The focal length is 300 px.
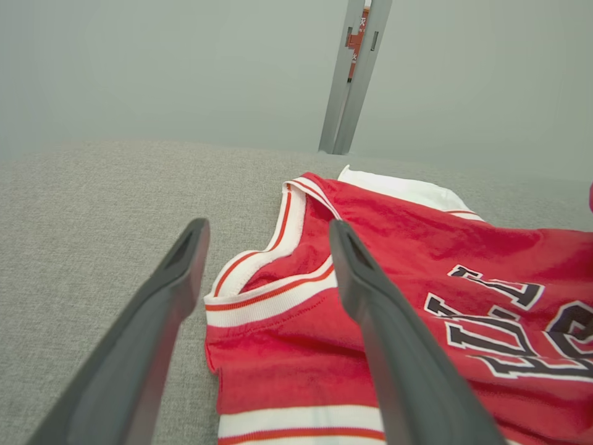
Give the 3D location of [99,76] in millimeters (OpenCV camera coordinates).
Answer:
(-410, -307, 568)

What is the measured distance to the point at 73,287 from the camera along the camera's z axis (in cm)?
18.1

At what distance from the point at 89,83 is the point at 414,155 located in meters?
0.754

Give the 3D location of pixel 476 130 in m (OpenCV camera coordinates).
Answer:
(0.415, -0.214, 0.734)

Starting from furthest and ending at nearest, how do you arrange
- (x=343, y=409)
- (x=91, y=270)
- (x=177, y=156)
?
1. (x=177, y=156)
2. (x=91, y=270)
3. (x=343, y=409)

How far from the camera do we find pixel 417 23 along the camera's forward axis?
1.915 ft

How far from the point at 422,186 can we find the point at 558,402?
0.218 m

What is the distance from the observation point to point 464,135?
73.9 cm

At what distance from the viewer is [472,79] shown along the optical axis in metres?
0.660

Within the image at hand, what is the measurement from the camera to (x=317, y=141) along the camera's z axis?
713 mm

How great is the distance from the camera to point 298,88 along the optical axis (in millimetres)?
633

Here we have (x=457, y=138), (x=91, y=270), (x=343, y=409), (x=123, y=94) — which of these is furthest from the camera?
(x=457, y=138)

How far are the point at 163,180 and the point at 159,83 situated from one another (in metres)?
0.420

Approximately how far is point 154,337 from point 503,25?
0.802m

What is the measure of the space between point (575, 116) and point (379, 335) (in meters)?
0.952

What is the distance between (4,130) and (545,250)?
979 mm

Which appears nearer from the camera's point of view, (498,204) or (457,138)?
(498,204)

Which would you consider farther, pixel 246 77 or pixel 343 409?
pixel 246 77

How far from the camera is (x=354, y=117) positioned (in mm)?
687

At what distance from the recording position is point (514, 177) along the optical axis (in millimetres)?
448

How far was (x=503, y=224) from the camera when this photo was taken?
0.317m

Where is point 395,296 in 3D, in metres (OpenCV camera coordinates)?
(0.024, 0.018, 0.077)

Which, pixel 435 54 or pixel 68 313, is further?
pixel 435 54
